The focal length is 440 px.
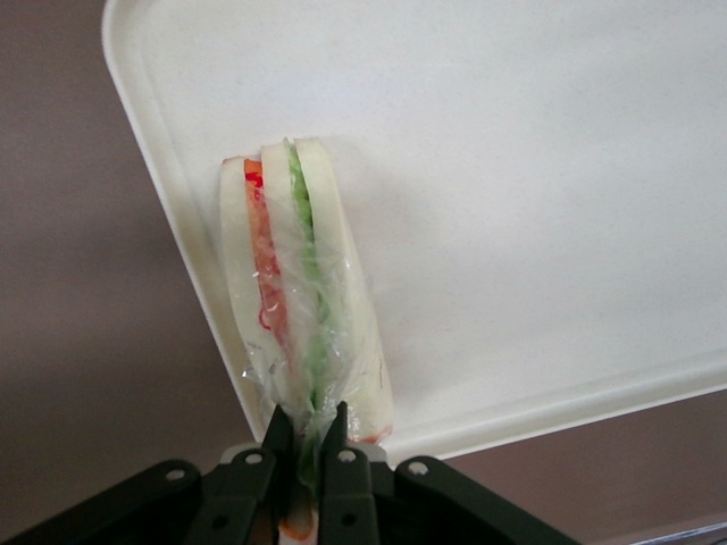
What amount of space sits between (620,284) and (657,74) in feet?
0.34

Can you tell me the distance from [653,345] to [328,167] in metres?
0.22

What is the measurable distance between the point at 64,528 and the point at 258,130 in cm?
16.5

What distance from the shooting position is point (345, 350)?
0.15m

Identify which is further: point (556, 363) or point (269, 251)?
point (556, 363)

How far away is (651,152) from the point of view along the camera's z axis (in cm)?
21.9

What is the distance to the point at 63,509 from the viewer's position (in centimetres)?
26.2

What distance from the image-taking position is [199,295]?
0.23 meters

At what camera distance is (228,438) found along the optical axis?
25.5 centimetres

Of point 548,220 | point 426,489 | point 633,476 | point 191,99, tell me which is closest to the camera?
point 426,489

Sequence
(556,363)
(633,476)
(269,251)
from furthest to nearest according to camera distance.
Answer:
1. (633,476)
2. (556,363)
3. (269,251)

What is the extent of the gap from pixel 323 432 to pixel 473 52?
0.17 meters

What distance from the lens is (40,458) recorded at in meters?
0.25

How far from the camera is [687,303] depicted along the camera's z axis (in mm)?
247

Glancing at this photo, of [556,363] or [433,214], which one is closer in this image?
[433,214]

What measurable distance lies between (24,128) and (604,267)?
292 millimetres

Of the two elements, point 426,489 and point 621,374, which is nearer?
point 426,489

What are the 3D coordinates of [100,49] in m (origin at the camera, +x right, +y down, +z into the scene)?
(-0.115, -0.099, 0.190)

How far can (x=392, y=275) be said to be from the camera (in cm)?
22.9

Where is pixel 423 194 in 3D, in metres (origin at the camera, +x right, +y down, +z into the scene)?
(0.028, -0.041, 0.218)

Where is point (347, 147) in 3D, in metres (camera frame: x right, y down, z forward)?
(-0.009, -0.062, 0.208)

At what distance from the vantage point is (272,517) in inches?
4.27

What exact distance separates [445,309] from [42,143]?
8.23 inches
